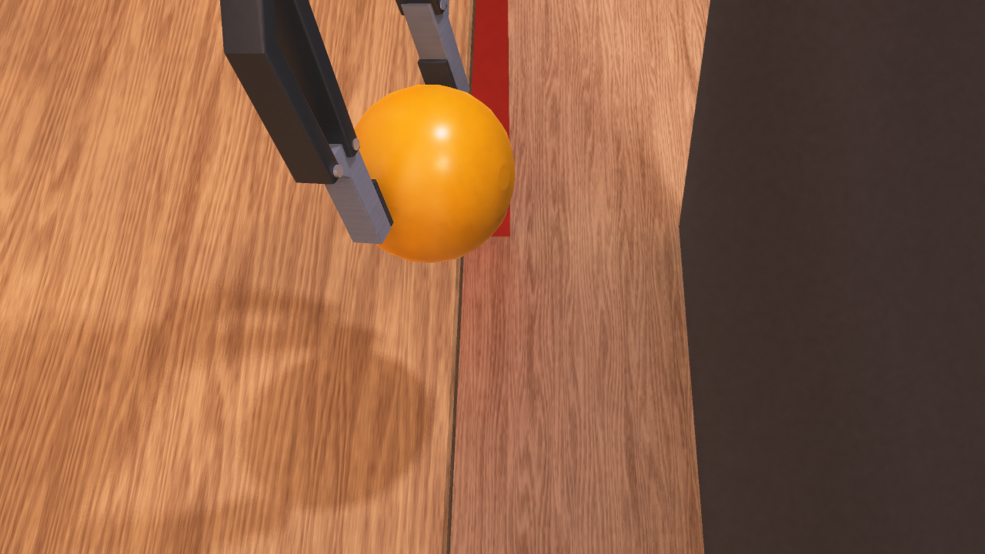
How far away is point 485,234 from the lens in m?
0.56

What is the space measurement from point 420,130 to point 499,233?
4.160 ft

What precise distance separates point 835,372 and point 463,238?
40.6 cm

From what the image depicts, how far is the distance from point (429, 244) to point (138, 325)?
22.6 cm

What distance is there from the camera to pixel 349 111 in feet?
2.64

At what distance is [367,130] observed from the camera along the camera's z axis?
55.0 cm

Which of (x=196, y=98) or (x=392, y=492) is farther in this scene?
(x=196, y=98)

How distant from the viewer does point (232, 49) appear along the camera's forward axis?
0.46m

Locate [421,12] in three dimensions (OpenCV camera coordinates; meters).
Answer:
(-0.029, -0.108, 0.564)

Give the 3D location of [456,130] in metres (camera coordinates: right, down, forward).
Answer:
(-0.014, -0.058, 0.542)

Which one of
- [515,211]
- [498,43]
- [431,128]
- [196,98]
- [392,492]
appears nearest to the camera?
[431,128]

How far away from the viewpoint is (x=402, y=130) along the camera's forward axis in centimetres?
54.1

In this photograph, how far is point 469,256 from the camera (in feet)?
5.88

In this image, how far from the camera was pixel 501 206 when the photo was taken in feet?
1.84

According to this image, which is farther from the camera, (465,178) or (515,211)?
(515,211)

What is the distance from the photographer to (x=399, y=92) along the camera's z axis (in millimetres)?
560

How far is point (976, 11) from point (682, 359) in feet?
3.62

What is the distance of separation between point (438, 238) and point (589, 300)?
1205 mm

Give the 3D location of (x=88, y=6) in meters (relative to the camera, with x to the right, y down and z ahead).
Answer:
(-0.253, -0.169, 0.864)

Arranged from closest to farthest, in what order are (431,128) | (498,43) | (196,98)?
(431,128), (196,98), (498,43)

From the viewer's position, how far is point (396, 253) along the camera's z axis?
56.4 centimetres

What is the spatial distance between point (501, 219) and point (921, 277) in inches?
9.53
